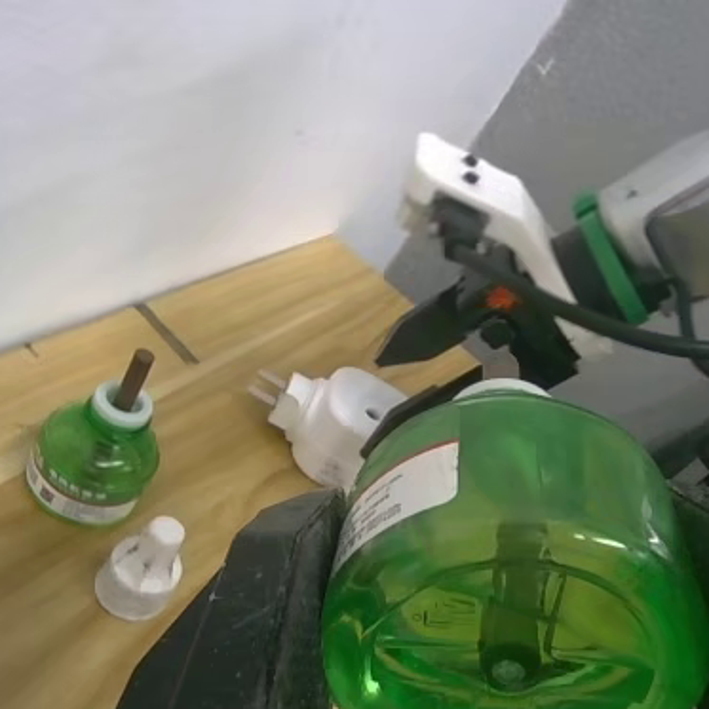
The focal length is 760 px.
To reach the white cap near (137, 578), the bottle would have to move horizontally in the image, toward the left.
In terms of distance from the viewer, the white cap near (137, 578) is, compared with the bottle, farther.
